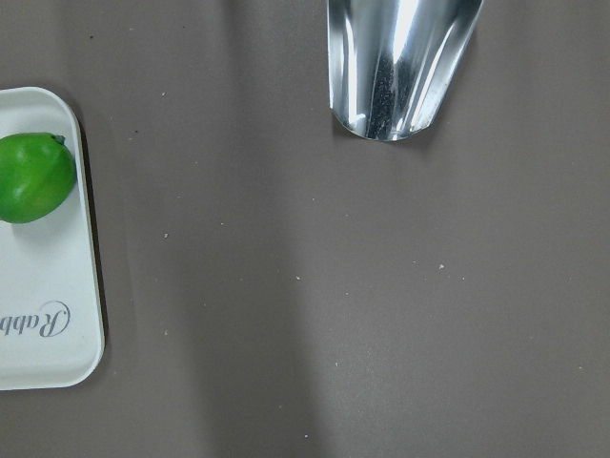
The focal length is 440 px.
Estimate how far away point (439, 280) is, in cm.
31.9
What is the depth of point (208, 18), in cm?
31.8
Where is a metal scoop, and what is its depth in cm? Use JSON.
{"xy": [395, 50], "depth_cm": 28.5}
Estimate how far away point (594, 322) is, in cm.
31.4
